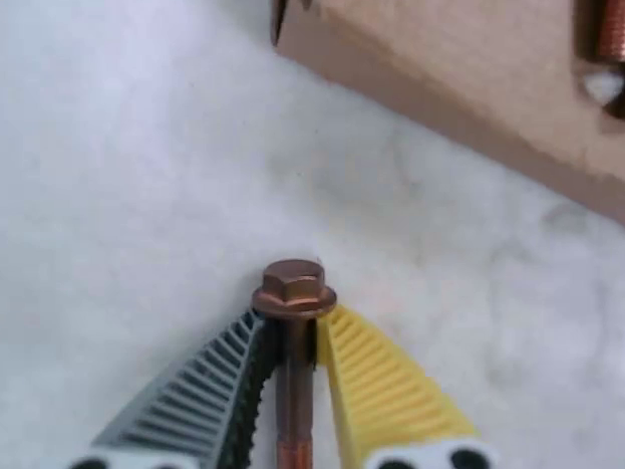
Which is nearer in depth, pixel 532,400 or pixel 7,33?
pixel 7,33
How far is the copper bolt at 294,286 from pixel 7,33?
10.0 cm
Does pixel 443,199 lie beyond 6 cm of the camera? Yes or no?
yes
